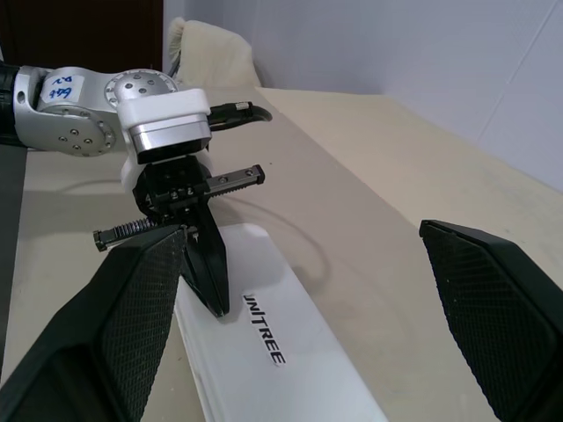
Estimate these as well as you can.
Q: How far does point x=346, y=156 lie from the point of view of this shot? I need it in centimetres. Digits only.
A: 52
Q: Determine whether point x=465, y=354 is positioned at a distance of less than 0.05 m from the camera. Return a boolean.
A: false
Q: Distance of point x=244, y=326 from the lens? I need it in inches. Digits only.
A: 9
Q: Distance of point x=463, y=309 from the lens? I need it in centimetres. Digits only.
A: 8
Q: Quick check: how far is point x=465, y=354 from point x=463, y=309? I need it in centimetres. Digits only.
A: 1
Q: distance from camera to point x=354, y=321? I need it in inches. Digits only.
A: 10
